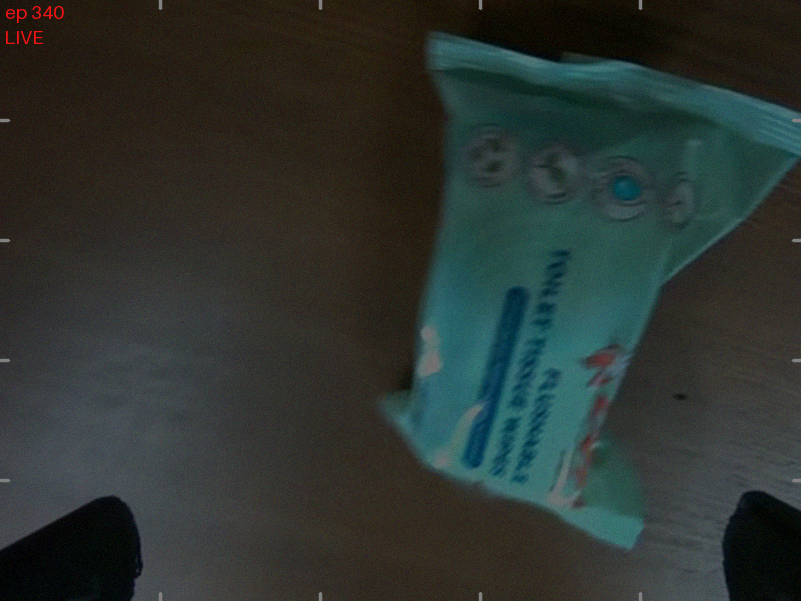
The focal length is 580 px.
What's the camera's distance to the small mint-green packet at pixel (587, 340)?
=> 13.3 cm
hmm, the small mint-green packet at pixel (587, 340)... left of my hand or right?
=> right
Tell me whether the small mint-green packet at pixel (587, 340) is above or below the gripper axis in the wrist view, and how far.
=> up 1.0 cm
